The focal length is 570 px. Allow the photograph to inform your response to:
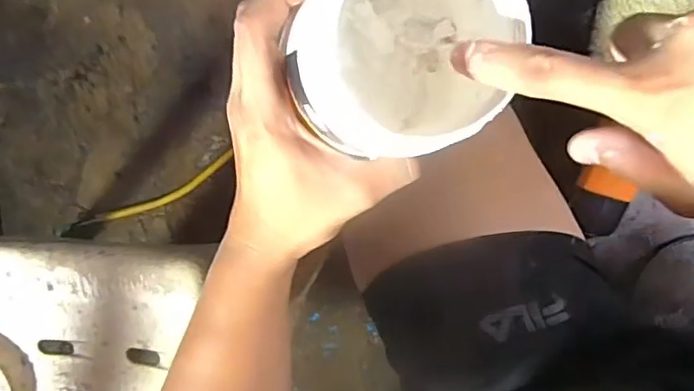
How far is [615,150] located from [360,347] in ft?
1.936

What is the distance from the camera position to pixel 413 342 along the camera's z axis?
53.4cm

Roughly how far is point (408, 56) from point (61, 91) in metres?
0.649

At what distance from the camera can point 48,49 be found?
0.816 m

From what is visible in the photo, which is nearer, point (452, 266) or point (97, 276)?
point (97, 276)

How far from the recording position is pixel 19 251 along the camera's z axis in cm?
40.7

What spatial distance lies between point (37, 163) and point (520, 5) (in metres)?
0.758

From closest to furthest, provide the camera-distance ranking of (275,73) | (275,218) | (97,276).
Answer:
(275,73) < (275,218) < (97,276)

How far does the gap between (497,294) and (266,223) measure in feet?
0.820

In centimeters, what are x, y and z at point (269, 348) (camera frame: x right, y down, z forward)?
(-5.0, 9.8, 35.4)

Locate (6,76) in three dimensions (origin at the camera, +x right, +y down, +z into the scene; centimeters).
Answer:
(-48.7, -16.6, 81.7)

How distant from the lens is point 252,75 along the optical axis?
294 mm

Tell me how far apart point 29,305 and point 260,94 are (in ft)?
0.890

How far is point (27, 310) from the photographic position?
425 millimetres

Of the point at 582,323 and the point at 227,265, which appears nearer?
the point at 227,265

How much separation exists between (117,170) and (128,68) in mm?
142

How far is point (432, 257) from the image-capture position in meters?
0.531

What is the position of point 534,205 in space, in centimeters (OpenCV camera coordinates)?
(16.1, 1.1, 49.6)

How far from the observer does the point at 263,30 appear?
0.286 m

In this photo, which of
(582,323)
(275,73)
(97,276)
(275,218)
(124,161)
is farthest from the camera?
(124,161)

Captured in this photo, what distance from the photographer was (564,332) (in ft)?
1.552

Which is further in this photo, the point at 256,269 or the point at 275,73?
the point at 256,269

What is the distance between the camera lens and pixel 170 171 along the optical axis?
0.806 metres
